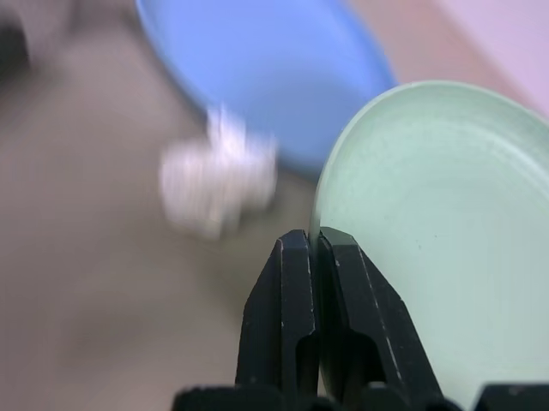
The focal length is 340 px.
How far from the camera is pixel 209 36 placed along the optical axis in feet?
0.658

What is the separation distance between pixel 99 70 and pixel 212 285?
0.116 m

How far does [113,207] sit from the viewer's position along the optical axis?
0.138 meters

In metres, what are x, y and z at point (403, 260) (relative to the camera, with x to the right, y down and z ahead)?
(0.051, 0.021, 0.129)

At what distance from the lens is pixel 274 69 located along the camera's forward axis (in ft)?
0.729

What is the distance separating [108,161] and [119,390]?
9.0cm

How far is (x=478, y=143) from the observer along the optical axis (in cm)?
16.2

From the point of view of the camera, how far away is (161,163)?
0.513 ft

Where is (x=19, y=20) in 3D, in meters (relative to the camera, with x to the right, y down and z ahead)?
(-0.110, -0.082, 0.145)

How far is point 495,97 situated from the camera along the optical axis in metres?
0.159

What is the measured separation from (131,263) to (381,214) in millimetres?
100

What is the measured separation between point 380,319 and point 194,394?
3.6cm

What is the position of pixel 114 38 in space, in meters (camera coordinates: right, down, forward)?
(-0.081, -0.086, 0.171)

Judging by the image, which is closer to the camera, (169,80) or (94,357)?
(94,357)

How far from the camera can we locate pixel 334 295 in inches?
2.79

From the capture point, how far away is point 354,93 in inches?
10.18

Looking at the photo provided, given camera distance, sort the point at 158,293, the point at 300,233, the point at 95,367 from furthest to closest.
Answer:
the point at 158,293 > the point at 95,367 > the point at 300,233

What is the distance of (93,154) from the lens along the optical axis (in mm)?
142

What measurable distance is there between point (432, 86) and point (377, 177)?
52 mm

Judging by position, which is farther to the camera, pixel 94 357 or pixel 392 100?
pixel 392 100

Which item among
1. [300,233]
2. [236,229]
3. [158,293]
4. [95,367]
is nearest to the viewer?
[300,233]

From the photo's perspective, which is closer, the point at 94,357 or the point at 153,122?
the point at 94,357

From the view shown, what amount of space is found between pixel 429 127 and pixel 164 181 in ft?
0.395
